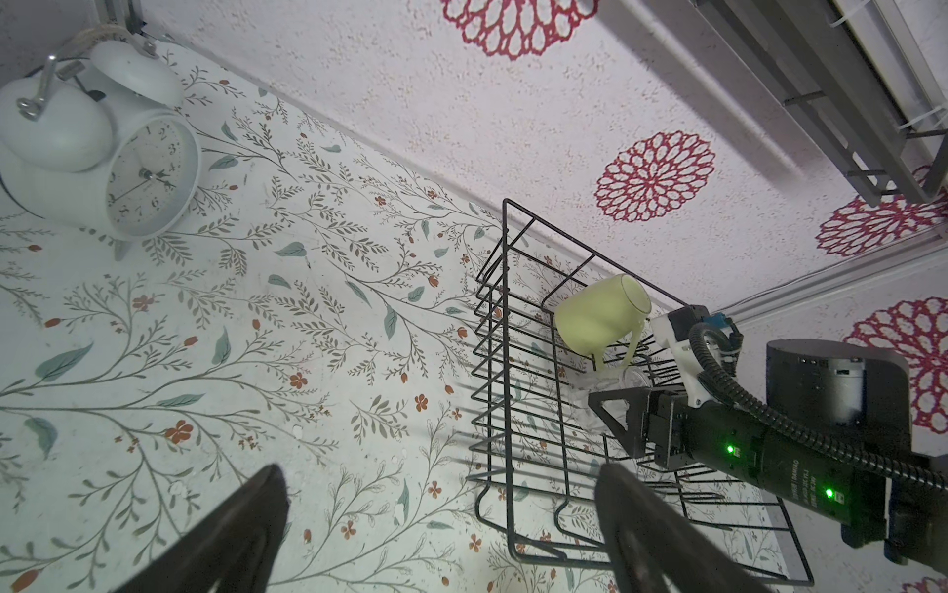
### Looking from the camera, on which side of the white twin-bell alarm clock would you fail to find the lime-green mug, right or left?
left

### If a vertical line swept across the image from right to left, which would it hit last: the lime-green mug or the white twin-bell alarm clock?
the white twin-bell alarm clock

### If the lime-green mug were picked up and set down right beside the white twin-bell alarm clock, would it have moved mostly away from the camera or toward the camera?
toward the camera

